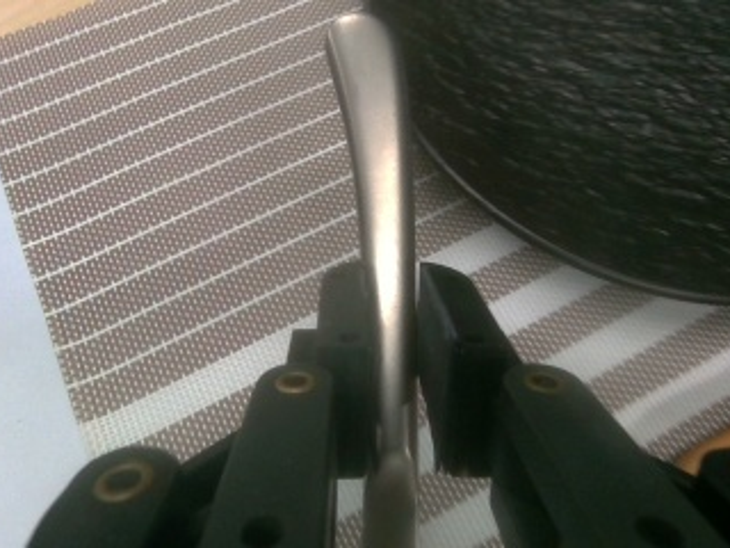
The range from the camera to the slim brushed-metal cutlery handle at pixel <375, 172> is 0.098 m.
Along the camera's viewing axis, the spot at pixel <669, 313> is 0.158 m out.
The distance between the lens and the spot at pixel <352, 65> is 0.102 m.
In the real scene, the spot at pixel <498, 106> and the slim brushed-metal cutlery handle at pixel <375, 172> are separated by 0.085 m, point to point.
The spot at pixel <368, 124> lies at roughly 0.100 m from the camera.
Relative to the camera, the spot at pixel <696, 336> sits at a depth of 0.156 m.
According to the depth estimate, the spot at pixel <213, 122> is 0.176 m from the camera.
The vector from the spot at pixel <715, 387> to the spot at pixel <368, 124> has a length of 0.134 m.
